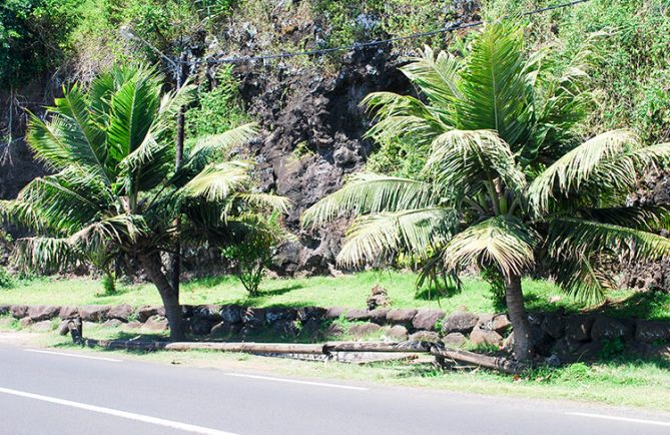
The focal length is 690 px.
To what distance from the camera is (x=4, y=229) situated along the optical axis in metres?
27.3

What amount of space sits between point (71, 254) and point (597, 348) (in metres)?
10.3

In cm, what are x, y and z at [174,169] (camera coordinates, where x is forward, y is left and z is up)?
(1564, 362, 107)

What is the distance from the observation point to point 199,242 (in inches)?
608

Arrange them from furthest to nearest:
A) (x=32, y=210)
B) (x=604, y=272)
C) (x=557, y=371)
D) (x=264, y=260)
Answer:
(x=264, y=260) > (x=32, y=210) > (x=604, y=272) > (x=557, y=371)

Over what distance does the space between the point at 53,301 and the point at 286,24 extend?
450 inches

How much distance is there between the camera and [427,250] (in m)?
11.4

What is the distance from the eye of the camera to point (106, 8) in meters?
27.9

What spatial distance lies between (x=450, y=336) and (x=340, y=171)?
7.57 metres

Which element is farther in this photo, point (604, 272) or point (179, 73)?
point (179, 73)

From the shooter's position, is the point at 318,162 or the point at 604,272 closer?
the point at 604,272

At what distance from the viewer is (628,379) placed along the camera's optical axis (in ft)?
29.3

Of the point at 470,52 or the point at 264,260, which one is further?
the point at 264,260

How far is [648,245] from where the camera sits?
28.8 feet

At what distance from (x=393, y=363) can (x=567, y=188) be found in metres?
4.11

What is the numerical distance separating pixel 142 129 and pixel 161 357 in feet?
15.6

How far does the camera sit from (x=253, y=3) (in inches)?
932

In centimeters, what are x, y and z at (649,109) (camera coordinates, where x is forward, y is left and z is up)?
(1328, -603, 206)

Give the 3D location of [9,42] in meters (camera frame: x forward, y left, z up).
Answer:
(26.98, 12.68, 6.81)

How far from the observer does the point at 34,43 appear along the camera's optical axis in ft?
90.4

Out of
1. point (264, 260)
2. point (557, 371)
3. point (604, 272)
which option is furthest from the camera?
point (264, 260)

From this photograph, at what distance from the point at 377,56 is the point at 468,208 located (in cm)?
916

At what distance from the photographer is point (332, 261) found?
59.2ft
